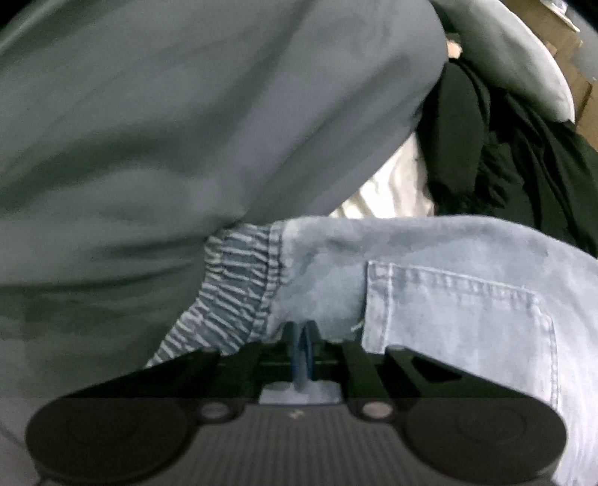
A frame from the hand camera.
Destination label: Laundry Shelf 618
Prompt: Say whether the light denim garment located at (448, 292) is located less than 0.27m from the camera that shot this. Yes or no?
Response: yes

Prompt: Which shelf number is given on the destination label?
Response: The destination label gives shelf number 618.

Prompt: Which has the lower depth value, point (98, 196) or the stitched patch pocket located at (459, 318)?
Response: point (98, 196)

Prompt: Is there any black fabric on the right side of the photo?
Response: Yes, there is black fabric on the right side of the photo.

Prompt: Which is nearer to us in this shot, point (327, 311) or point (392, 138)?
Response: point (327, 311)

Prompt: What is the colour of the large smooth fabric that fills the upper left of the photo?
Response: Dark grey

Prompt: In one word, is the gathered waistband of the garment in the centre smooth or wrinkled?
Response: Wrinkled

